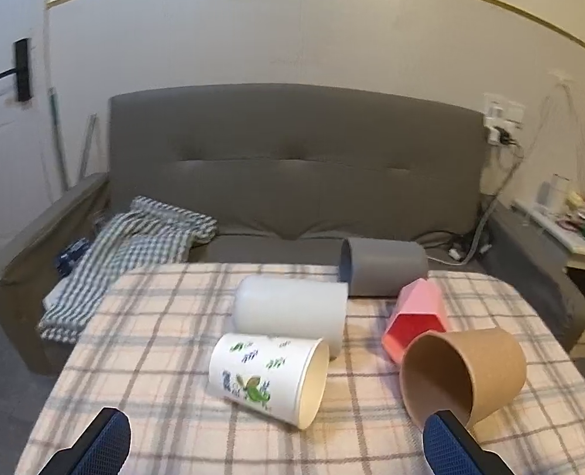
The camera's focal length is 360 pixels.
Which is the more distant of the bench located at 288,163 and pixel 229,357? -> bench located at 288,163
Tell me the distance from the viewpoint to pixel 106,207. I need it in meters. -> 1.046
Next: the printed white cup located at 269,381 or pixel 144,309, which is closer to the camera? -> printed white cup located at 269,381
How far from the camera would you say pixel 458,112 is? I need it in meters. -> 0.954
